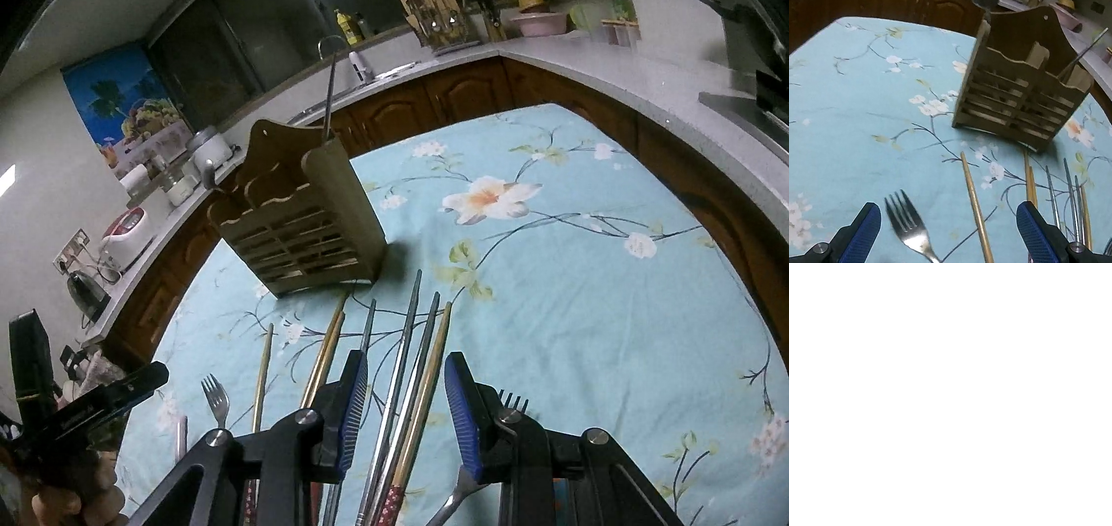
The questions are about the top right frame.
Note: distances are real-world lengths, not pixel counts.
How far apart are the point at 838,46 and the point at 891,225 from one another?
0.353 meters

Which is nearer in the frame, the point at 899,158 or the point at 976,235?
the point at 976,235

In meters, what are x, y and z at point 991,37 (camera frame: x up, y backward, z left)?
(0.119, -0.247, -0.051)

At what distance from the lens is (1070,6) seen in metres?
1.327

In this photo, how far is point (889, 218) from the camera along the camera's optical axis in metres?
0.176

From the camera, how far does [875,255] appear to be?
14.8cm

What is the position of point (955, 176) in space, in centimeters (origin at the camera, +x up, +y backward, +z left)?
(-4.9, -22.7, -0.5)

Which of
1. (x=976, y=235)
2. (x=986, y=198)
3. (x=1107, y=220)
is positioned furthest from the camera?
(x=1107, y=220)

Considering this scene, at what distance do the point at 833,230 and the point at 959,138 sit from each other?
7.07 inches

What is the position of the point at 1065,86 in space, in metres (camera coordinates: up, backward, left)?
(0.055, -0.218, -0.133)

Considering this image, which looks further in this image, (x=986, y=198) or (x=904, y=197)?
(x=986, y=198)

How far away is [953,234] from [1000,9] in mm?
1340

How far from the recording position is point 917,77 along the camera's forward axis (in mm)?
337

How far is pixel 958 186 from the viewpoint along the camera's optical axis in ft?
0.720

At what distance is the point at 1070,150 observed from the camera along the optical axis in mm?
322

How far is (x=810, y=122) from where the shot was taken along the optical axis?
0.220m

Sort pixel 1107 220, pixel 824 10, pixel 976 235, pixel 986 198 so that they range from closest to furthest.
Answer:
pixel 976 235, pixel 986 198, pixel 1107 220, pixel 824 10

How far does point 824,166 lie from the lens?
19.0 cm

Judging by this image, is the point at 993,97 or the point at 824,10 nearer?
the point at 993,97

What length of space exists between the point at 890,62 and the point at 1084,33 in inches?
68.85

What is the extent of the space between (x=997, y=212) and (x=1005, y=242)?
0.034 meters

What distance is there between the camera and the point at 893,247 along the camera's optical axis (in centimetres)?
15.8

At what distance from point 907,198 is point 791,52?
1.271 m
